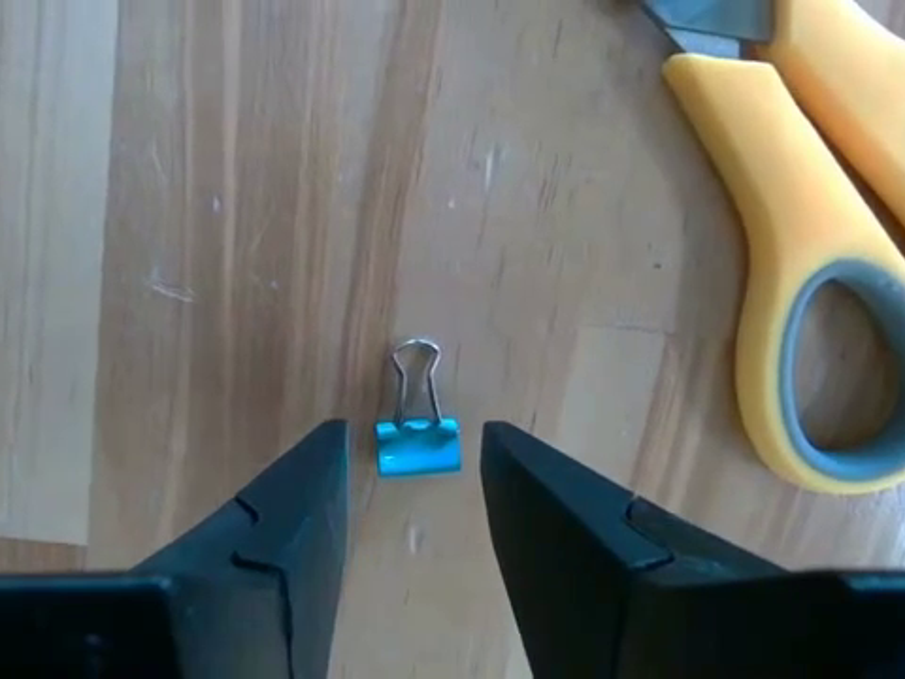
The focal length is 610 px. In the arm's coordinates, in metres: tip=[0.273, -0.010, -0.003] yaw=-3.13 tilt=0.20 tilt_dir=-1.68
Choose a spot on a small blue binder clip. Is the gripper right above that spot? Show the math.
Small blue binder clip: pixel (415, 438)
Where the gripper would land: (426, 443)
Error right in the image ~ -0.002 m
Error up in the image ~ 0.001 m
Image right, in the arm's axes = (cos(yaw), sin(yaw)) = (cos(-3.13), sin(-3.13)) = (-1.000, -0.012)
Image up, in the arm's axes = (-sin(yaw), cos(yaw)) = (0.012, -1.000)
Move = error right * image right + error up * image up = -0.002 * (-1.000, -0.012) + 0.001 * (0.012, -1.000) = (0.002, -0.001) m
Target = tip + move = (0.273, -0.010) + (0.002, -0.001) = (0.275, -0.011) m
Distance to move = sqrt(0.002**2 + (-0.001)**2) = 0.002 m
Lined up (within 0.02 m)? 0.002 < 0.02, so yes
